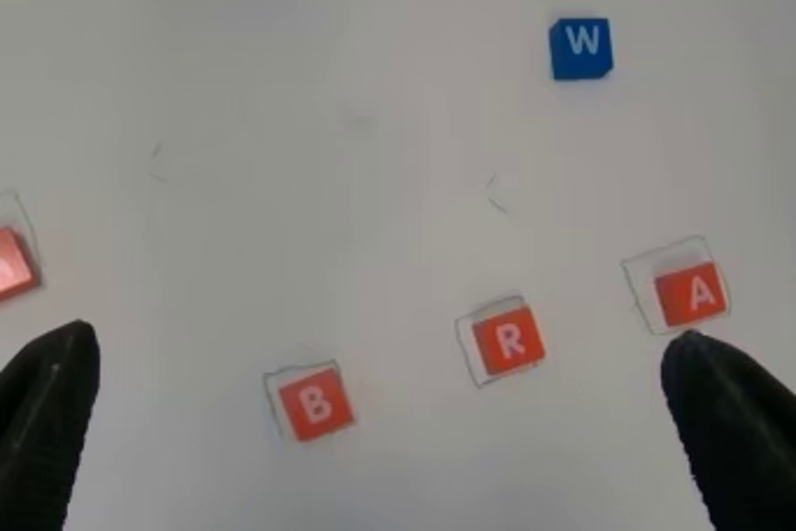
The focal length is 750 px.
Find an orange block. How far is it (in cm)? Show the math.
Position in the image: (690, 289)
Edge pixels: (662, 303), (720, 286)
Size in pixels = √((720 − 662)² + (303 − 286)²) = 60 px
True size ≈ 3.4 cm
Distance = focal length × true size / size in pixels = 750 × 3.4 / 60 = 42.5 cm
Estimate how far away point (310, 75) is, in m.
0.407
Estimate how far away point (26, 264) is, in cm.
36.6
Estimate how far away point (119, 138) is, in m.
0.389
